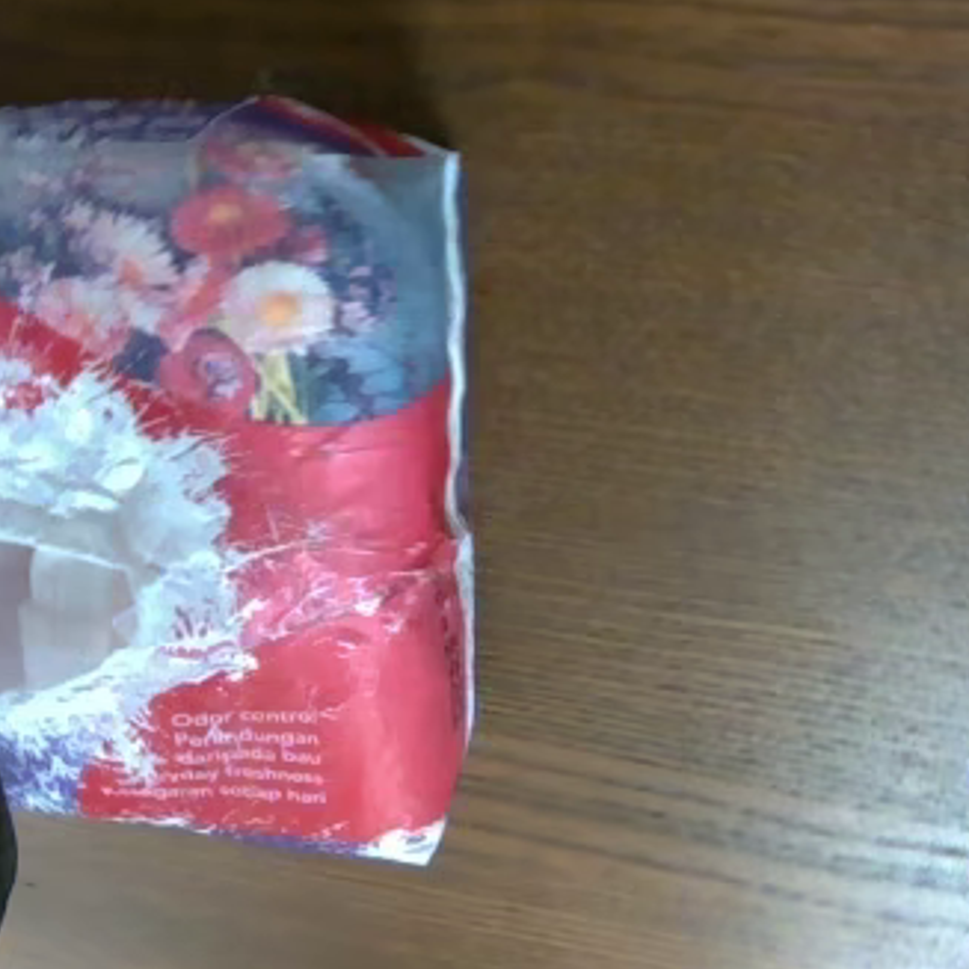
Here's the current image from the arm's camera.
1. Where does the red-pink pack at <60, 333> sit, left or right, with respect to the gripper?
left
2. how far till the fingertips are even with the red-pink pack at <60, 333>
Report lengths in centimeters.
about 5.9 centimeters
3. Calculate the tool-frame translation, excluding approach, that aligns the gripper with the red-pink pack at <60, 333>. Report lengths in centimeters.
6.0 centimeters left; 3.2 centimeters up
